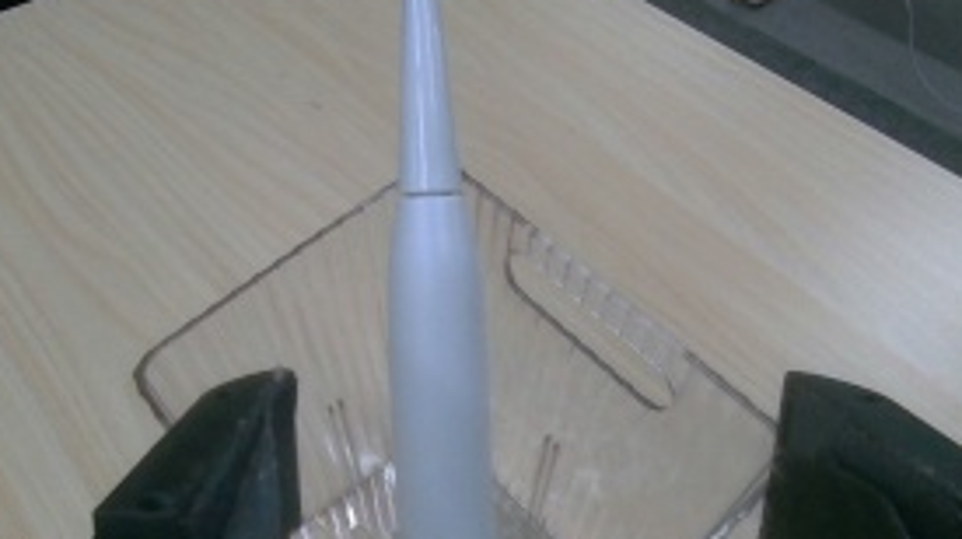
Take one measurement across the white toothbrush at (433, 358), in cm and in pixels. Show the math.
Real size ≈ 2.2 cm
Opposite edges: (388, 360), (483, 356)
Size in pixels = sqrt((483 - 388)^2 + (360 - 356)^2) = 95 px
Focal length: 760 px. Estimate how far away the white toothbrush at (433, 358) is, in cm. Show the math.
Depth = focal length * real size / size in pixels = 760 * 2.2 / 95 = 17.6 cm
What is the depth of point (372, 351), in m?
0.218
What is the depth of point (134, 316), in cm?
30.7
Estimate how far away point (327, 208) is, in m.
0.345
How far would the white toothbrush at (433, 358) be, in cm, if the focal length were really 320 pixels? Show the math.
Depth = focal length * real size / size in pixels = 320 * 2.2 / 95 = 7.4 cm
